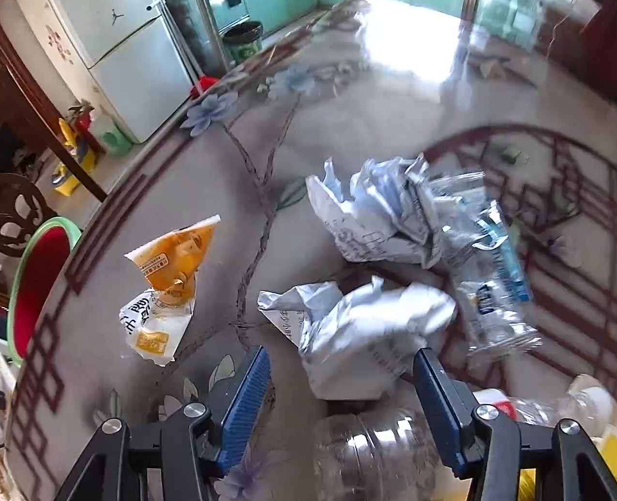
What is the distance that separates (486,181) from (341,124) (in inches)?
4.84

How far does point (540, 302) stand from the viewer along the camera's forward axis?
14.7 cm

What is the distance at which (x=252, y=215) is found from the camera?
20.2cm

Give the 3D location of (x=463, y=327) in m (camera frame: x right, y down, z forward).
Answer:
(0.089, 0.043, 0.150)

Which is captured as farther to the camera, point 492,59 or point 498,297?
point 492,59

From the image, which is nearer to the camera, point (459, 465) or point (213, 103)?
point (459, 465)

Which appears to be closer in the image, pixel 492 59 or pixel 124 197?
pixel 124 197

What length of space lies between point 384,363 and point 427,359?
0.025m

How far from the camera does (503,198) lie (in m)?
0.182

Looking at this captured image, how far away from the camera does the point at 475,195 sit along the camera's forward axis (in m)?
0.164

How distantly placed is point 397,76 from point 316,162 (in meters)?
0.144

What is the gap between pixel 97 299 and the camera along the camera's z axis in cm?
19.5

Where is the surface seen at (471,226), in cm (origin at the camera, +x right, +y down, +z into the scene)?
(8.8, -1.5, 14.6)

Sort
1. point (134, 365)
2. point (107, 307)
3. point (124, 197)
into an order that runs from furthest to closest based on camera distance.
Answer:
point (124, 197)
point (107, 307)
point (134, 365)

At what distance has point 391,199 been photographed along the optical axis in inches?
5.28

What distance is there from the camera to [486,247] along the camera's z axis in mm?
138

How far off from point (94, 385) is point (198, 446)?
17.5cm

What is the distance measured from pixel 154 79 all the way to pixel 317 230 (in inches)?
66.57

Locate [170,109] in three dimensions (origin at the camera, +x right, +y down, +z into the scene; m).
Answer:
(-0.839, -0.851, 1.505)

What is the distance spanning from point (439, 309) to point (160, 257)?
15.2 cm

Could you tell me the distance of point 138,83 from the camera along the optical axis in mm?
1220

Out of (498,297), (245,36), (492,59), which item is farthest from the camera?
(245,36)

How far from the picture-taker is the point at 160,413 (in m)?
0.152
